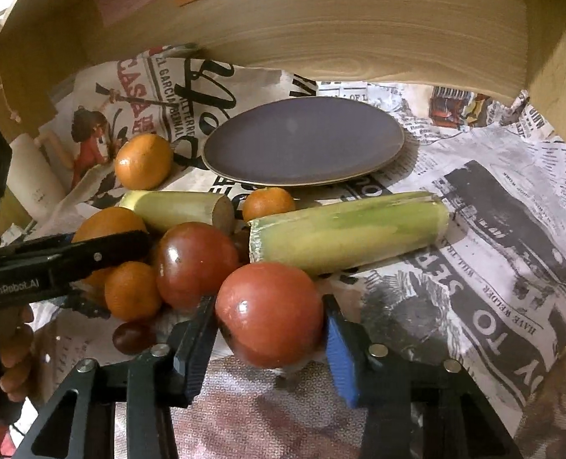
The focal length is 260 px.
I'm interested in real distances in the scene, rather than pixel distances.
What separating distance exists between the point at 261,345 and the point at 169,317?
0.252ft

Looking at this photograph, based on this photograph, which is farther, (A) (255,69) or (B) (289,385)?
(A) (255,69)

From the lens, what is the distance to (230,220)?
0.171 meters

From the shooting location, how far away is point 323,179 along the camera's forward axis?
17.5 cm

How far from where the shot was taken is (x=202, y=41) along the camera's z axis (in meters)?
0.315

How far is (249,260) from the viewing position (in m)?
0.153

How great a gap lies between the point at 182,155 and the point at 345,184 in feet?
0.639

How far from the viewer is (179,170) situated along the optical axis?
0.259 meters

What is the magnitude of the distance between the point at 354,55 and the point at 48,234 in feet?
1.498

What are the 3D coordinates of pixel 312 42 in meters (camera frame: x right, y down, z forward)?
(0.045, -0.260, 0.288)

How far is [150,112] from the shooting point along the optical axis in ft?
0.975

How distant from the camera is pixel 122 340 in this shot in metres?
0.113

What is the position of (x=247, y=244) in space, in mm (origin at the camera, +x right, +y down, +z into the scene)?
(-22, 9, 157)

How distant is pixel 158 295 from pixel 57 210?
27.3cm

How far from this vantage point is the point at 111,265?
0.412 feet

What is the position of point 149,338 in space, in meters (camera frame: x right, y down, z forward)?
(-0.073, 0.060, 0.120)

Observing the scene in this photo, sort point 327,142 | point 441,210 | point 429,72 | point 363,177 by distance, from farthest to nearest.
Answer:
point 429,72 > point 327,142 > point 363,177 > point 441,210

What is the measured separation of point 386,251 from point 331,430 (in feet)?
0.301

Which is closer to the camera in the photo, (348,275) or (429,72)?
(348,275)

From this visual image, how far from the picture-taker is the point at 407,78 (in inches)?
11.19

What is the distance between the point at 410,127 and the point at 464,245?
182 mm

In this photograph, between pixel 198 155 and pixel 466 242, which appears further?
pixel 198 155

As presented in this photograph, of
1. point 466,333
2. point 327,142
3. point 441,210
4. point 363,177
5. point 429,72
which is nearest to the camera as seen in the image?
point 466,333
